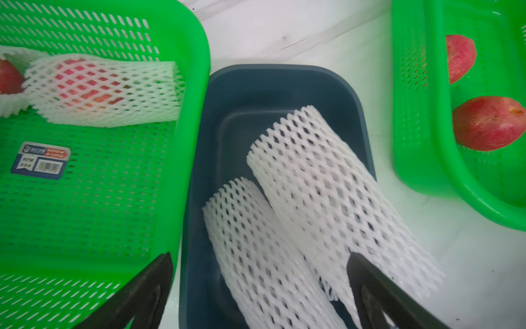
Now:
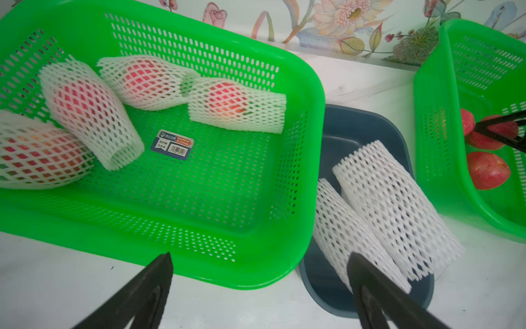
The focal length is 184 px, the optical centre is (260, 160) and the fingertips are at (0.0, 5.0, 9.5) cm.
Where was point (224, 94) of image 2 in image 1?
[67, 79]
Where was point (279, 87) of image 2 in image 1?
[165, 52]
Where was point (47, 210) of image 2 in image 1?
out of view
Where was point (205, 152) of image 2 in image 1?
[88, 163]
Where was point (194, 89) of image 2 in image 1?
[28, 78]
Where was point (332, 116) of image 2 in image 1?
[253, 81]
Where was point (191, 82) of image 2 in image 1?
[25, 68]
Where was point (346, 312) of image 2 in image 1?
out of view
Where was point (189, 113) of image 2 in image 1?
[42, 114]
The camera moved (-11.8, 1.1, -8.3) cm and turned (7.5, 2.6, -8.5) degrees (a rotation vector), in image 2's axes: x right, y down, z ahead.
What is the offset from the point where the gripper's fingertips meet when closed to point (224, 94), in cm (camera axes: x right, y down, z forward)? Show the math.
Match in image 1: (67, 79)
Lens distortion: small
Without the rotation = (67, 79) rotated by (-7.5, -2.6, 8.5) degrees = (73, 76)
Disparity in x = 73 - 224 = -151 px
Pixels from centre = 73 - 260 = -187 px
Depth = (focal length × move right - pixels from centre × move ahead) / disparity = (184 × (-11.8) - (-187) × (-8.3)) / (-151) = (-2171.2 - 1552.1) / (-151) = -3723.3 / (-151) = 24.7 cm
Right of the camera ≈ -4.9 cm
Down from the camera ≈ -8.1 cm
Offset = (right, down, depth) - fingertips = (-4.9, -8.1, 24.7) - (0.0, 5.0, 9.5) = (-4.9, -13.1, 15.2) cm
Between the fingers? no
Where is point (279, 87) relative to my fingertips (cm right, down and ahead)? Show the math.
Match in image 1: (165, 52)
Lens distortion: small
Without the rotation = (165, 52) rotated by (-7.5, -2.6, 8.5) degrees = (176, 68)
Disparity in x = 176 - 279 = -103 px
Pixels from centre = 176 - 260 = -84 px
Depth = (focal length × move right - pixels from centre × move ahead) / disparity = (184 × (-11.8) - (-84) × (-8.3)) / (-103) = (-2171.2 - 697.2) / (-103) = -2868.4 / (-103) = 27.8 cm
Right of the camera ≈ 2.8 cm
Down from the camera ≈ -10.3 cm
Offset = (right, down, depth) - fingertips = (2.8, -10.3, 27.8) - (0.0, 5.0, 9.5) = (2.8, -15.3, 18.3) cm
Between the fingers? no
